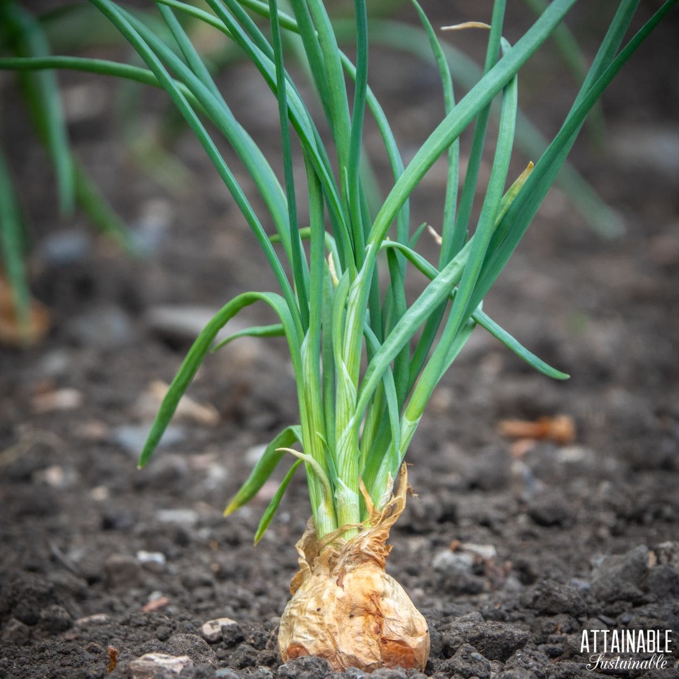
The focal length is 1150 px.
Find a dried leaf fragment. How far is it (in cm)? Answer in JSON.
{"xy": [540, 429], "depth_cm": 46.8}
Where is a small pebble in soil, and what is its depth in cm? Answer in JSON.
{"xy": [140, 434], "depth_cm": 47.9}
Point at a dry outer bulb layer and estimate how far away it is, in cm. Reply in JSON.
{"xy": [353, 598], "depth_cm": 30.1}
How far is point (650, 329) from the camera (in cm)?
56.2
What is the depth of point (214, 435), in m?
0.481
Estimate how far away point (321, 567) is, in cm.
30.8
